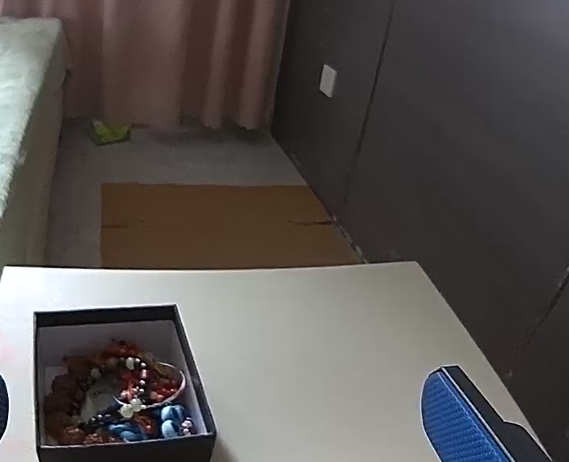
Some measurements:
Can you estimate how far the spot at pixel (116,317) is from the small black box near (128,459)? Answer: Roughly 0.111 metres in a straight line.
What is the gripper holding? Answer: The gripper doesn't appear to be holding anything.
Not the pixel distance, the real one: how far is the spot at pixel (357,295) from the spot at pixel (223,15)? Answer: Around 1.348 metres, point to point.
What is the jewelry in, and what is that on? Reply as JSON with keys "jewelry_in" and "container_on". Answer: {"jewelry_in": "open black box", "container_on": "pale tabletop"}
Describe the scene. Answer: A pale tabletop stands in a dim room with a dark wall on the right and a pink curtain at the back. An open box of colorful beaded jewelry sits on the table, and blue textured gripper pads show at the lower edges. Beyond the table, a brown flat sheet lies on the floor, with what looks like the side of a bed on the left.
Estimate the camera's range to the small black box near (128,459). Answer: The small black box near (128,459) sits about 0.246 metres away.
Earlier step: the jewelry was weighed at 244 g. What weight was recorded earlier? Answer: The recorded weight was 244 g.
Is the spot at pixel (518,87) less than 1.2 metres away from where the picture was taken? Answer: Yes.
